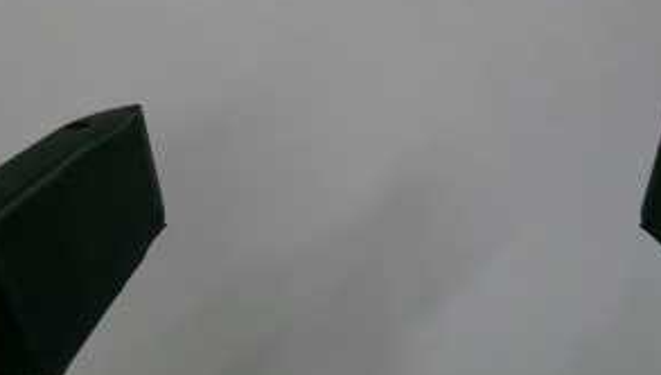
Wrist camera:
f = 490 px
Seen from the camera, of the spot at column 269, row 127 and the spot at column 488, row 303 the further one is the spot at column 269, row 127.
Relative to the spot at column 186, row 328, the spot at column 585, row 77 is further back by 2.4 inches.
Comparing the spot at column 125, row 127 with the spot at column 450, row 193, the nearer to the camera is the spot at column 125, row 127.
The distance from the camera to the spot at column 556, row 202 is 7.5 inches.
